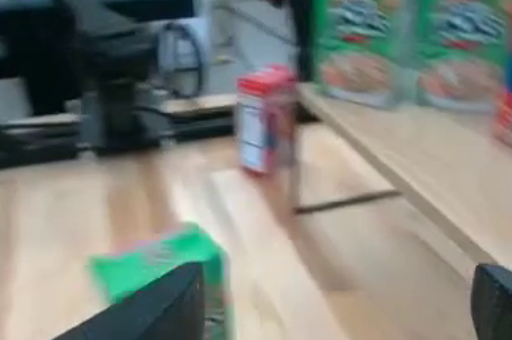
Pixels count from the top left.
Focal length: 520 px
[INFO] gripper opening for the red cereal box at (264,110): 0.072 meters.
[INFO] the red cereal box at (264,110) real-world length: 0.127 meters.
[INFO] the red cereal box at (264,110) camera distance: 0.602 meters.
